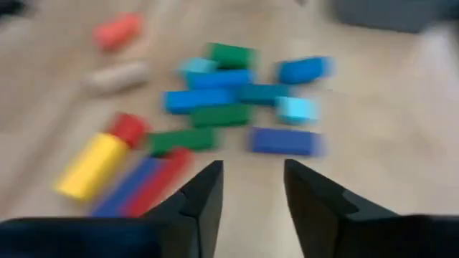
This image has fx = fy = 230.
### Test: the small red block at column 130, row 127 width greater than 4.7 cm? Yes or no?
No.

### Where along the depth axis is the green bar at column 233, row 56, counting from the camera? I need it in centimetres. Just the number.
29.9

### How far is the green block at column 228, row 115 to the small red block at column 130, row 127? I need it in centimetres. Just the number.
10.4

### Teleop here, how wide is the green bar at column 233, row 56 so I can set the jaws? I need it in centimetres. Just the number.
3.0

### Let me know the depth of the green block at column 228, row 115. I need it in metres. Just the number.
0.263

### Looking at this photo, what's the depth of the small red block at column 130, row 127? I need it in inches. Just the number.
9.3

